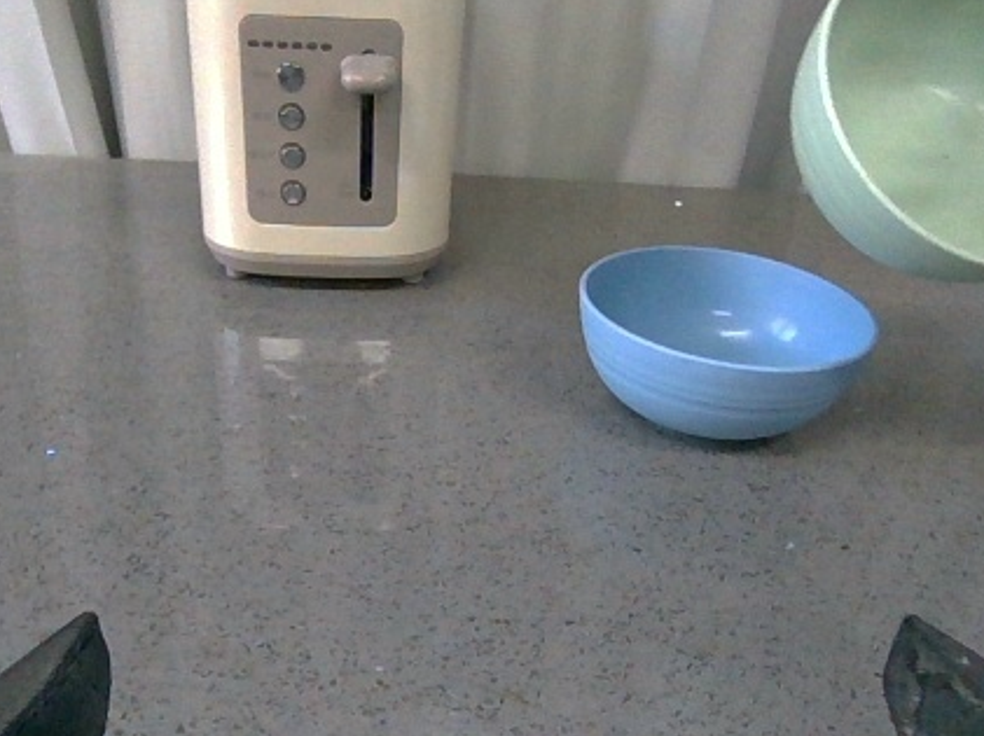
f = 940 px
| the cream toaster at pixel (326, 101) lateral displacement | 1.9 inches left |
| fingertip distance (the blue bowl at pixel (728, 337)) | 16.7 inches |
| TCP correction for the green bowl at pixel (952, 101) | 9.1 inches right and 0.0 inches up |
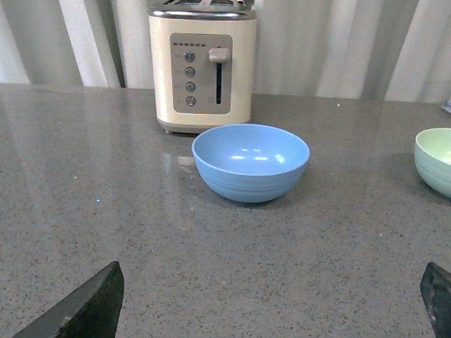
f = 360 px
| the cream toaster at pixel (203, 65) lateral displacement | 2.0 inches left |
| fingertip distance (the blue bowl at pixel (250, 162)) | 15.0 inches |
